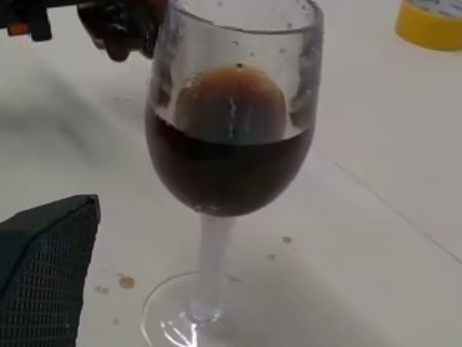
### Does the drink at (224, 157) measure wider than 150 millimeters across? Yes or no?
no

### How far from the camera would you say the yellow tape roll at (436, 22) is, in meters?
0.649 meters

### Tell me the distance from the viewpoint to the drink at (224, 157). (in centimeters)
22.7 centimeters

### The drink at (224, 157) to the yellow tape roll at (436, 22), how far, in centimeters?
50.0 centimeters

